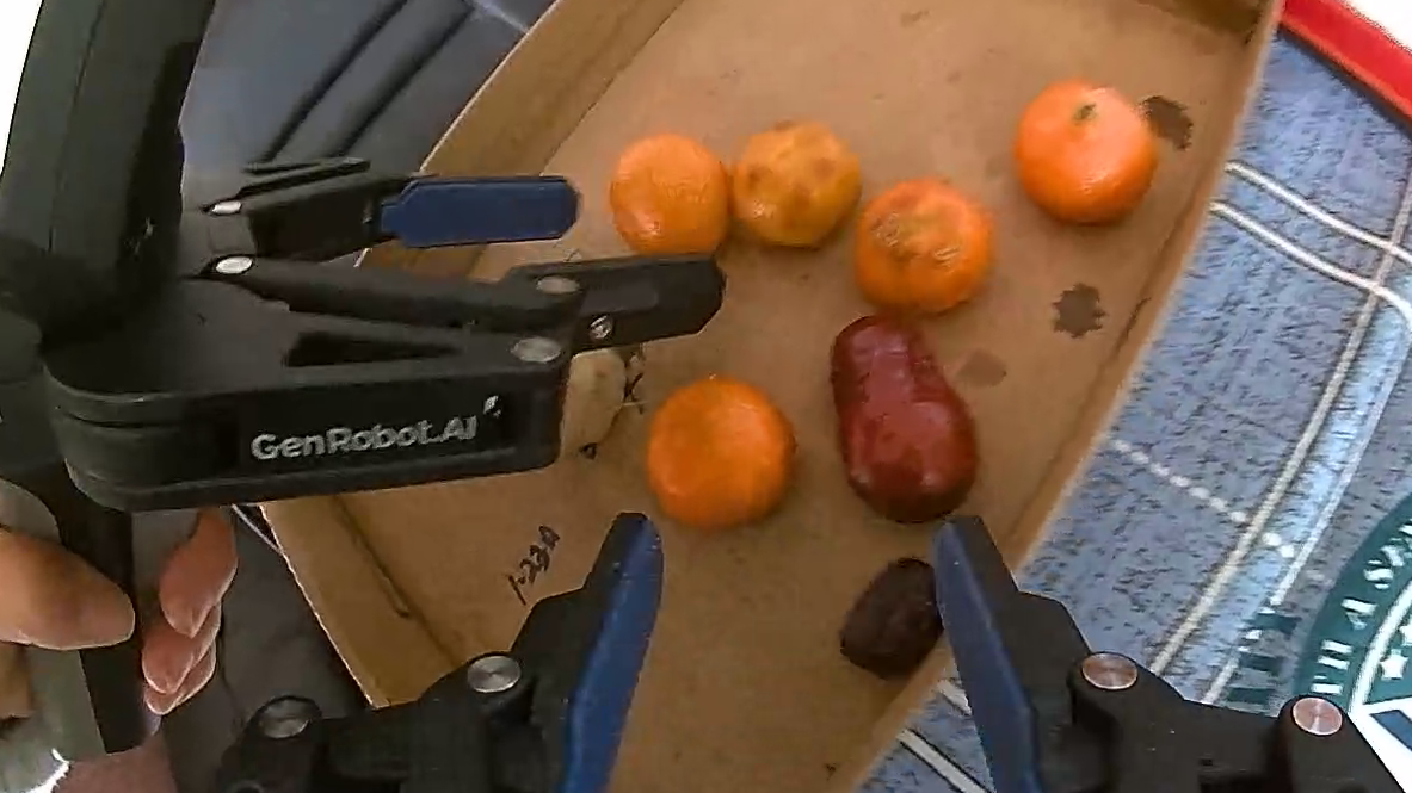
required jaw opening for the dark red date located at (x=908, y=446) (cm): 3
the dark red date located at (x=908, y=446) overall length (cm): 5
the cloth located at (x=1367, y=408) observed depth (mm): 137
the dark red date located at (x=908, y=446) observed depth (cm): 15
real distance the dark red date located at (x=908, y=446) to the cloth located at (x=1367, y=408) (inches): 5
